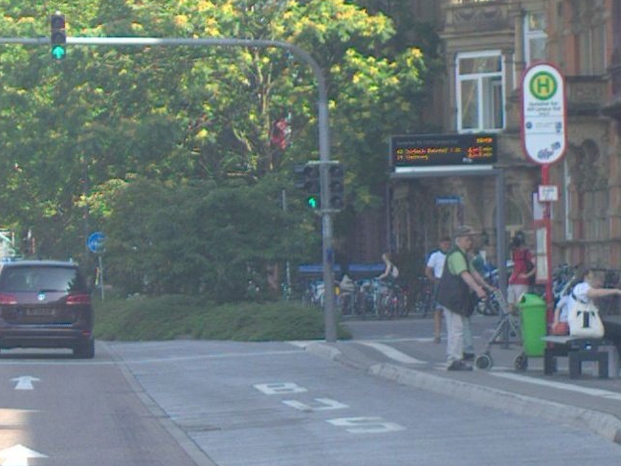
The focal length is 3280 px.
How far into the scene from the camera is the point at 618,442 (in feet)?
81.7

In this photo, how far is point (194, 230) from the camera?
69.0 m

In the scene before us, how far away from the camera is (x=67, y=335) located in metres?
55.2

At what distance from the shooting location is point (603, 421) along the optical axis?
89.0 feet
